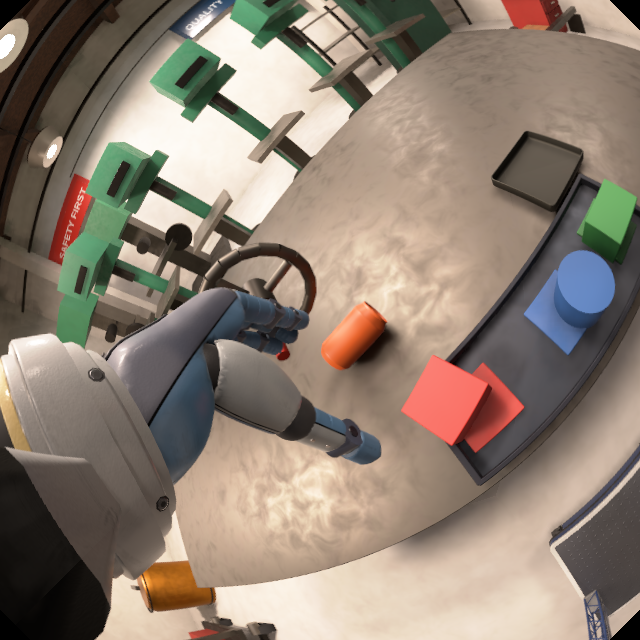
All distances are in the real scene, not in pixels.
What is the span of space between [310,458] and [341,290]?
0.36 m

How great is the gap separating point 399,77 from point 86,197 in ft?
16.48

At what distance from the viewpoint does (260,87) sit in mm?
3218

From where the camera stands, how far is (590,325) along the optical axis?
0.19 metres

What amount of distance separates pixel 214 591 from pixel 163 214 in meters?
5.81

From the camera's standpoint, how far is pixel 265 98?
3.40 m

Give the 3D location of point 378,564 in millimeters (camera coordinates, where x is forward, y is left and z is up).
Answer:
(929, -313, -1308)

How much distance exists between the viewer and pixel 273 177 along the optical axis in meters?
3.61

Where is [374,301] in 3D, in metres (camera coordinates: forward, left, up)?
(0.493, -0.105, 0.036)

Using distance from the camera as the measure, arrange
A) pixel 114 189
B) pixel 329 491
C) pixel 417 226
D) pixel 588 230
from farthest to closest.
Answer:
pixel 114 189, pixel 417 226, pixel 329 491, pixel 588 230

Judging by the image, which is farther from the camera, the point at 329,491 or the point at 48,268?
the point at 48,268

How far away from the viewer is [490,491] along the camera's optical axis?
77.9 centimetres

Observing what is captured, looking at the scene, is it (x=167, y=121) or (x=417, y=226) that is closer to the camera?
(x=417, y=226)

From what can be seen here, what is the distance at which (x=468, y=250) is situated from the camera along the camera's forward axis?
1.263 ft

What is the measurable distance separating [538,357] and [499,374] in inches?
2.29

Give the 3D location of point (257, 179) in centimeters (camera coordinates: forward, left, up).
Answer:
(416.1, 113.5, 255.2)

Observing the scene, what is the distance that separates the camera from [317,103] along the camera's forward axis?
12.420ft

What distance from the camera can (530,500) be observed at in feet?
2.09

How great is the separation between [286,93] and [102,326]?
5.09m

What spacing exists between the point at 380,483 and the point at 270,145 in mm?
2322

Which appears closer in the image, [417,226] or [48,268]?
[417,226]

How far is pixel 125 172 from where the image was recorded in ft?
4.53

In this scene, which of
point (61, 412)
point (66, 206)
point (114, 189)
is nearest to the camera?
point (61, 412)
